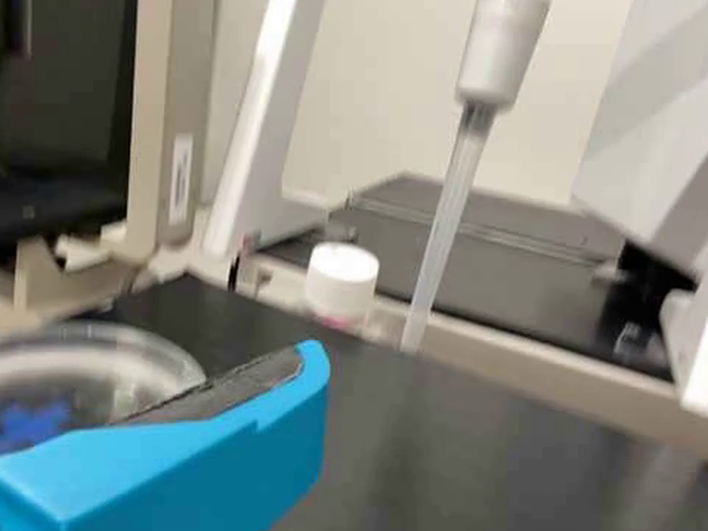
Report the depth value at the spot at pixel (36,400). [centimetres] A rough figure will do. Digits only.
22
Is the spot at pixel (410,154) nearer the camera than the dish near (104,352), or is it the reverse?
dish near (104,352)
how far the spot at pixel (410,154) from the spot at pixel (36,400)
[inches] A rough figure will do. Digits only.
36
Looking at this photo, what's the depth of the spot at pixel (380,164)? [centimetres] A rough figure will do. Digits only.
112
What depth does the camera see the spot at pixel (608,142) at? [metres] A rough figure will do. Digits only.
0.55
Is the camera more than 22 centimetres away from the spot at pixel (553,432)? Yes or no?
yes
